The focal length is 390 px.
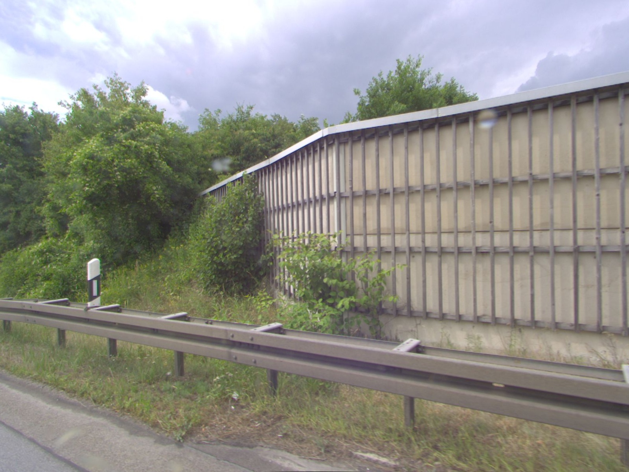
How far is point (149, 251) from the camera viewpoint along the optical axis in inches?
487

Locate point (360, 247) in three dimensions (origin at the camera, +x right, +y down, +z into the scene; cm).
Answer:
(64, 15, 542)

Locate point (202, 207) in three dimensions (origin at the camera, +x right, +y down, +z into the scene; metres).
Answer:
(-3.63, -0.88, 12.48)

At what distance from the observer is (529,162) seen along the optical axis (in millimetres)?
4341

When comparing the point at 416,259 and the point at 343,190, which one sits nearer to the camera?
the point at 416,259

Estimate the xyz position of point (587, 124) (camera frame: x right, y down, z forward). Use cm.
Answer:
(286, -113, 407)

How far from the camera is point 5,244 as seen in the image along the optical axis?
1822 cm

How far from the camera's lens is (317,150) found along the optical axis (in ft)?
19.8

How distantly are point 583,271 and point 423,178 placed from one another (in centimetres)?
198

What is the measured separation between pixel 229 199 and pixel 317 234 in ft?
10.5

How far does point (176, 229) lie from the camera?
12.6 metres

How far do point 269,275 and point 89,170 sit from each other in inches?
260

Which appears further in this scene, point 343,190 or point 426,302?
point 343,190

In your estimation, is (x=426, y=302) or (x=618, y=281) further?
(x=426, y=302)

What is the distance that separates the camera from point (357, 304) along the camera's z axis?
509cm

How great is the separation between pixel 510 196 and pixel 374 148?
1.83 metres

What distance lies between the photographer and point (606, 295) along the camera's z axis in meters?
3.97

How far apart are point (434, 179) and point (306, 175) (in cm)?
226

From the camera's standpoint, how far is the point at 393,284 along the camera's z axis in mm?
5066

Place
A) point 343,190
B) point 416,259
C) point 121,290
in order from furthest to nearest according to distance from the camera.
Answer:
point 121,290
point 343,190
point 416,259

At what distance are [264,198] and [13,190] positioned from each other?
18.2 meters

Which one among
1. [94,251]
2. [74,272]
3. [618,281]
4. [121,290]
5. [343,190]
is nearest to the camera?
[618,281]

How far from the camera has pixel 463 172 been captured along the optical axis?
4710 millimetres
